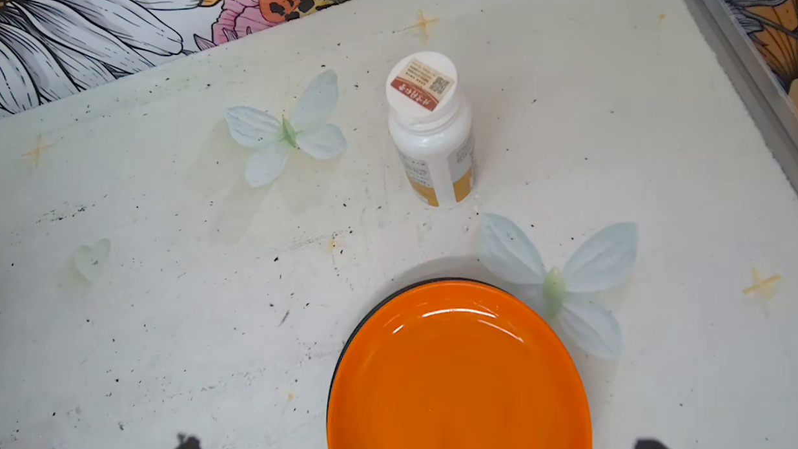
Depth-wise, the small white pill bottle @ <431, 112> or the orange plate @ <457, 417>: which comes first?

The small white pill bottle, it seems.

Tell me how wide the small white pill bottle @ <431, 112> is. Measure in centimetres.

It's about 4.6 cm across.

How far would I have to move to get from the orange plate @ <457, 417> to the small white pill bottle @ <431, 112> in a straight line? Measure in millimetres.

About 172 mm.

